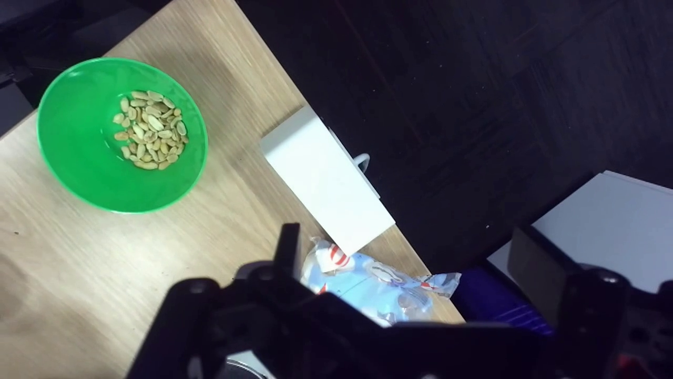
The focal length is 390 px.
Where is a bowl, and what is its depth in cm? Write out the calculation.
Pixel: (124, 188)
Opposite edges: (116, 212), (127, 59)
Span in pixels = √((127 - 116)² + (212 - 59)²) = 153 px
Physical span ≈ 15.5 cm
Depth = focal length × physical span / span in pixels = 390 × 15.5 / 153 = 39.5 cm
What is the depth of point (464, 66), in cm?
127.6
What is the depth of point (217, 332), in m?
0.11
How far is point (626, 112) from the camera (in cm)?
144.8
